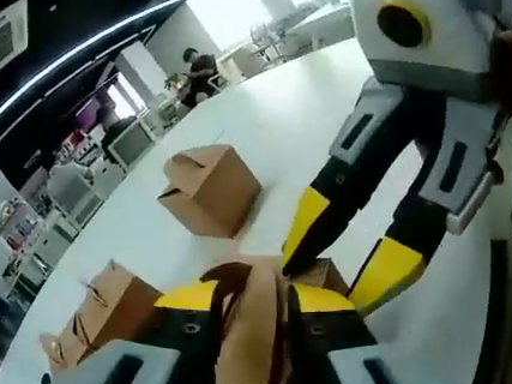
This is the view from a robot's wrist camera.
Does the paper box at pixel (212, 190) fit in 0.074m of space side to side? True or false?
false

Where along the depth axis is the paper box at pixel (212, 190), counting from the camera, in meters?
Its depth is about 0.310m.

